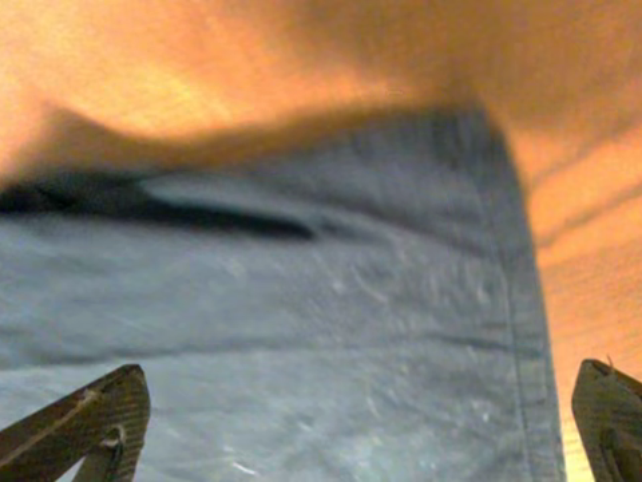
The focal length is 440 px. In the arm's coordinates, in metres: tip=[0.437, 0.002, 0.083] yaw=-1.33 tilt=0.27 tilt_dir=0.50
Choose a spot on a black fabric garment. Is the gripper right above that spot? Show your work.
Black fabric garment: at (309, 285)
Going straight down, the gripper lands at: (373, 286)
Offset right in the picture ≈ -0.027 m
Offset up in the picture ≈ -0.001 m
Picture right, in the arm's axes = (cos(yaw), sin(yaw)) = (cos(-1.33), sin(-1.33)) = (0.238, -0.971)
Picture up, in the arm's axes = (-sin(yaw), cos(yaw)) = (0.971, 0.238)
Move = offset right × picture right + offset up × picture up = -0.027 × (0.238, -0.971) + (-0.001) × (0.971, 0.238) = (-0.007, 0.026) m
Goal = tip + move = (0.437, 0.002) + (-0.007, 0.026) = (0.430, 0.028) m
Distance to move = √((-0.007)² + 0.026²) = 0.027 m
Lined up (within 0.02 m)? 0.027 ≥ 0.02, so no
